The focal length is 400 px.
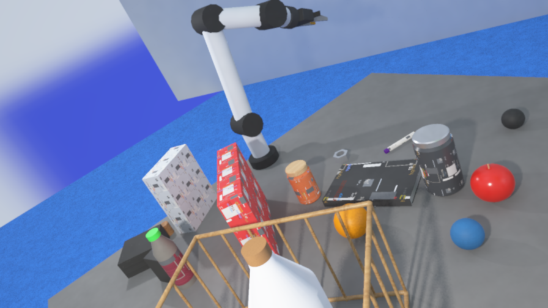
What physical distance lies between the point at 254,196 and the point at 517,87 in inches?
29.90

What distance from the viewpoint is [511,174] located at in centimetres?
72.5

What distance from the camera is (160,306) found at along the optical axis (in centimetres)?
58.4

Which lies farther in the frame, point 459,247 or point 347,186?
point 347,186

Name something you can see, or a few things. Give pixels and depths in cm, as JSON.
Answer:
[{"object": "jar", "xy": [438, 159], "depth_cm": 77.4}, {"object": "book", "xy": [375, 184], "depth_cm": 92.4}, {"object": "ball", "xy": [513, 118], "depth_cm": 88.5}, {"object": "cylinder", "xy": [167, 228], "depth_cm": 116.0}]

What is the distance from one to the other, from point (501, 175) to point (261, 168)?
71.8 cm

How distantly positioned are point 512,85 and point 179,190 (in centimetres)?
95.4

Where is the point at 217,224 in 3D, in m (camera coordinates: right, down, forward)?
(-0.159, 0.198, 1.111)

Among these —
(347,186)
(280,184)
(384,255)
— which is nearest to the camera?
(384,255)

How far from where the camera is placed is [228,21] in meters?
1.114

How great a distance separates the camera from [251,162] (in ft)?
4.213

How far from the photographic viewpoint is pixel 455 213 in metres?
0.771

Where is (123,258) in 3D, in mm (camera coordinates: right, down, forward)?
(-403, 280, 1062)

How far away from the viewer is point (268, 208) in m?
1.066

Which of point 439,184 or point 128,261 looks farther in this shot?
point 128,261

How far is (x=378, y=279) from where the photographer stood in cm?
51.5

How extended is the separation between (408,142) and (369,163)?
0.133 metres

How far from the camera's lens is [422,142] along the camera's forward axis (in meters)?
0.773
